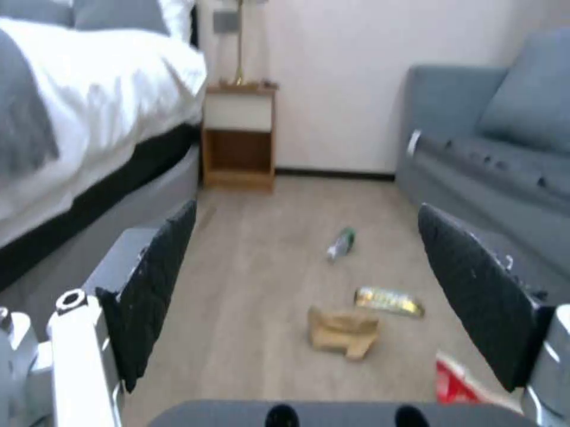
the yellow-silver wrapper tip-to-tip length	21 cm
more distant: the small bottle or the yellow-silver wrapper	The small bottle
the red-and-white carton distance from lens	60 cm
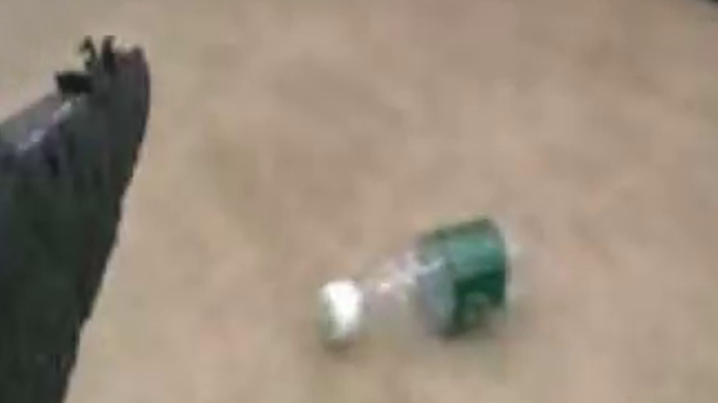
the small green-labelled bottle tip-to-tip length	15 cm
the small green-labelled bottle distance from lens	84 cm
